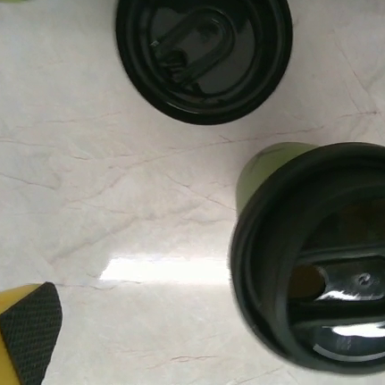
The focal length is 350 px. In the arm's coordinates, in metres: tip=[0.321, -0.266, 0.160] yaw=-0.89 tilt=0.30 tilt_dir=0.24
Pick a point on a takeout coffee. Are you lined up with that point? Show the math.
Takeout coffee: pixel (349, 269)
Where the gripper would land: (201, 187)
Gap right in the picture ~ 0.042 m
Gap up in the picture ~ -0.002 m
Picture right, in the arm's axes = (cos(yaw), sin(yaw)) = (cos(-0.89), sin(-0.89)) = (0.629, -0.777)
Picture up, in the arm's axes = (-sin(yaw), cos(yaw)) = (0.777, 0.629)
Move = gap right * picture right + gap up * picture up = 0.042 * (0.629, -0.777) + (-0.002) * (0.777, 0.629) = (0.025, -0.034) m
New position = tip + move = (0.321, -0.266) + (0.025, -0.034) = (0.346, -0.300) m
Distance to move = sqrt(0.025**2 + (-0.034)**2) = 0.042 m
Lined up (within 0.02 m)? 0.042 >= 0.02, so no
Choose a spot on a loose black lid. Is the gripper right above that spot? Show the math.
Loose black lid: pixel (204, 36)
Where the gripper would land: (201, 187)
Gap right in the picture ~ 0.002 m
Gap up in the picture ~ 0.088 m
Picture right, in the arm's axes = (cos(yaw), sin(yaw)) = (cos(-0.89), sin(-0.89)) = (0.629, -0.777)
Picture up, in the arm's axes = (-sin(yaw), cos(yaw)) = (0.777, 0.629)
Move = gap right * picture right + gap up * picture up = 0.002 * (0.629, -0.777) + 0.088 * (0.777, 0.629) = (0.070, 0.054) m
New position = tip + move = (0.321, -0.266) + (0.070, 0.054) = (0.391, -0.212) m
Distance to move = sqrt(0.070**2 + 0.054**2) = 0.088 m
Lined up (within 0.02 m)? 0.088 >= 0.02, so no
